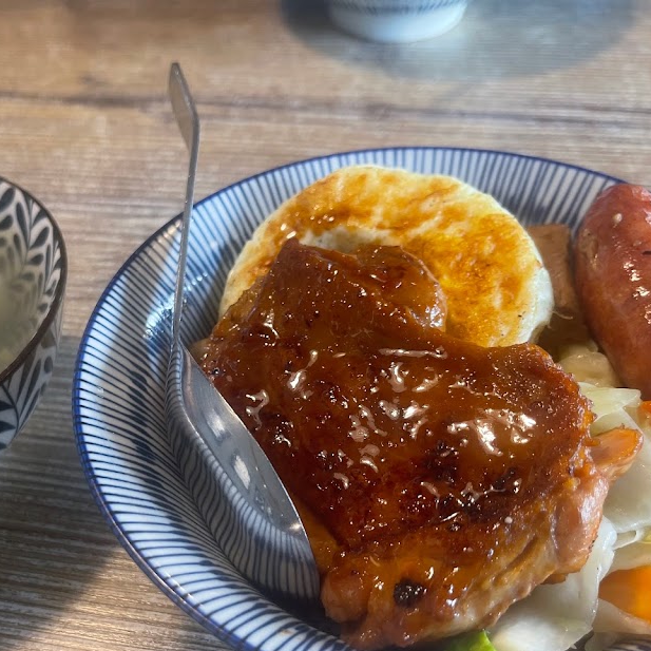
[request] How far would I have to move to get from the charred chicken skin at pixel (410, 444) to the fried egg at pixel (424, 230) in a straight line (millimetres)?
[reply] 99
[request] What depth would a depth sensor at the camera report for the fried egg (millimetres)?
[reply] 335
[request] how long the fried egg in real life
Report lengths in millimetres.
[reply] 89
